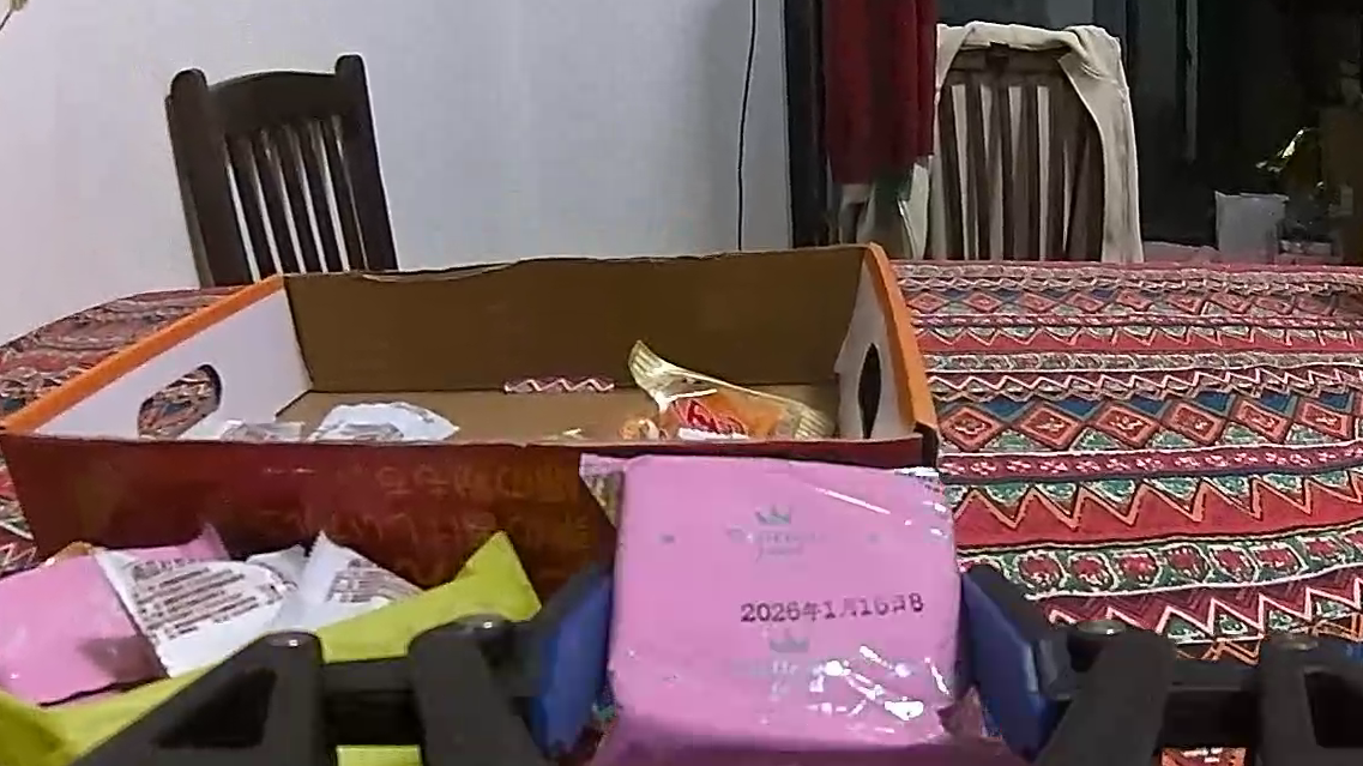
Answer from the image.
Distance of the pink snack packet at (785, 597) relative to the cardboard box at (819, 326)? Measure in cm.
32.0 cm.

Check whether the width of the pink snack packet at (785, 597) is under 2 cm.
Nope.

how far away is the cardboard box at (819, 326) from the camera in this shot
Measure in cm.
44.1 cm.

